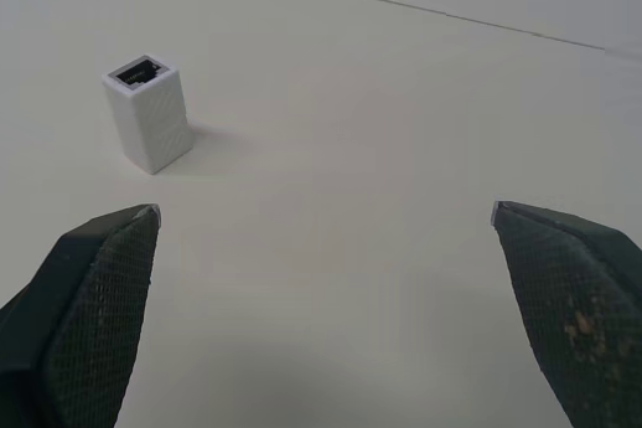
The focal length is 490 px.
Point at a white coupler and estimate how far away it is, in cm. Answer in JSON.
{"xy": [148, 112], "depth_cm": 17.2}
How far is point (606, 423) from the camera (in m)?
0.07
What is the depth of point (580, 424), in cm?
7.1
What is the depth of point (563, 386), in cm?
7.6
